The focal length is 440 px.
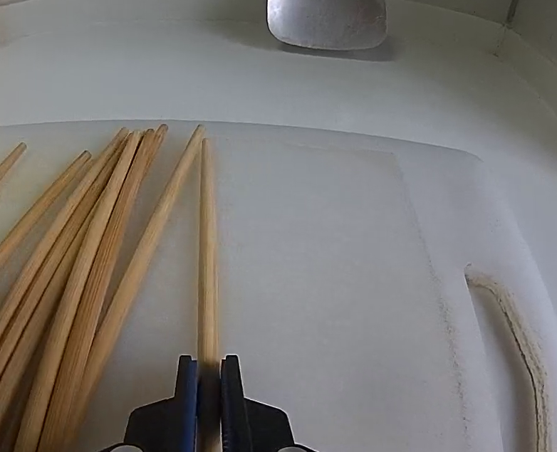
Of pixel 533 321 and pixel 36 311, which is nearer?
pixel 36 311

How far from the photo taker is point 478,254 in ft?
0.60

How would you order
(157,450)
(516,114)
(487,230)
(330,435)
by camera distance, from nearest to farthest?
(157,450), (330,435), (487,230), (516,114)

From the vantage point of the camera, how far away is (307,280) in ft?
0.52

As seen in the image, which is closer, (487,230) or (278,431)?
(278,431)

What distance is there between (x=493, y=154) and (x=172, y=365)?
0.24 meters

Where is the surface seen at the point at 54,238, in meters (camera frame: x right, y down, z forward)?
(-0.084, 0.004, 0.151)

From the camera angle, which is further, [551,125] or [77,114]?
[551,125]

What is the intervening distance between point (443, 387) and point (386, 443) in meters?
0.03

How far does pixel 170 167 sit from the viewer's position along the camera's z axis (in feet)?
0.63

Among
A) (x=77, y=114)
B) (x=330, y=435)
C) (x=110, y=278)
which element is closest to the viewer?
(x=330, y=435)

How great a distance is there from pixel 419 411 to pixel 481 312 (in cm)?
5.5

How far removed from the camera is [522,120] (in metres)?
0.31

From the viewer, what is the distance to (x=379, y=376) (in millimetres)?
136

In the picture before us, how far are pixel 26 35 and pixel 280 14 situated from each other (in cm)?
25.5

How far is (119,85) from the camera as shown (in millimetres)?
277

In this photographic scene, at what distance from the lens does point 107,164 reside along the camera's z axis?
0.19 metres

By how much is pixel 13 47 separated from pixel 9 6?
0.166 feet

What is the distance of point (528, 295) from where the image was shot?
170 mm

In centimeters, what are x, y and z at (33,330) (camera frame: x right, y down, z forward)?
(-7.8, 3.3, 12.1)

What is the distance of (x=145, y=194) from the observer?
7.03 inches

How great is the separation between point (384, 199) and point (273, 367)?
9.8 cm

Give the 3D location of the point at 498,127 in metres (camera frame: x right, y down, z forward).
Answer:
(0.166, -0.076, 0.294)
